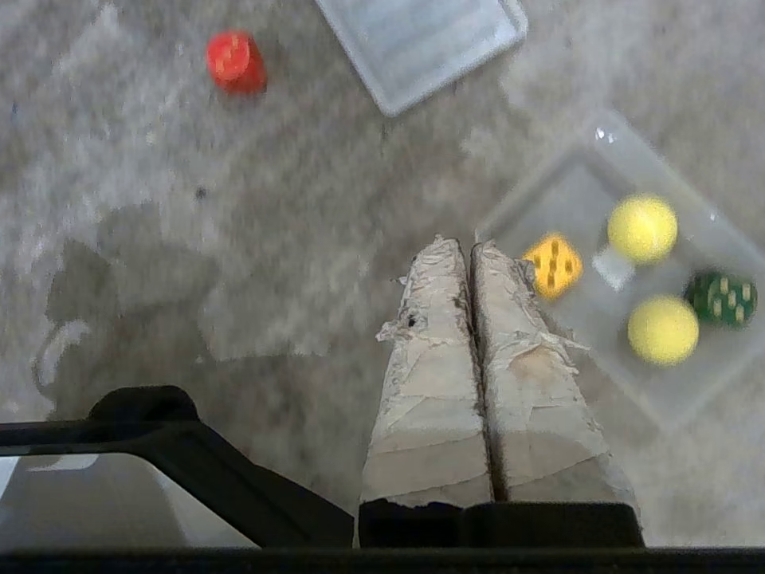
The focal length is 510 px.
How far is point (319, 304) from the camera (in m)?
0.573
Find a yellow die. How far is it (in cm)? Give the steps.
Pixel: (552, 256)
Edge pixels: (535, 244), (568, 287)
Span in pixels = sqrt((568 - 535)^2 + (287 - 244)^2) = 54 px
Physical span: about 5.3 cm
Distance from the camera = focal length * physical span / span in pixels = 510 * 5.3 / 54 = 50.1 cm
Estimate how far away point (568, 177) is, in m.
0.556
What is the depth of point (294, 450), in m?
0.574
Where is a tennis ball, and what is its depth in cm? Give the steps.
Pixel: (641, 224)
Edge pixels: (618, 203), (668, 253)
Span in pixels = sqrt((668 - 618)^2 + (253 - 203)^2) = 71 px
Physical span: about 6.8 cm
Distance from the camera = focal length * physical span / span in pixels = 510 * 6.8 / 71 = 48.8 cm
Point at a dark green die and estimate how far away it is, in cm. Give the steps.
Pixel: (719, 292)
Edge pixels: (715, 324), (725, 274)
Span in pixels = sqrt((725 - 715)^2 + (324 - 274)^2) = 51 px
Physical span: about 5.0 cm
Distance from the camera = focal length * physical span / span in pixels = 510 * 5.0 / 51 = 50.0 cm
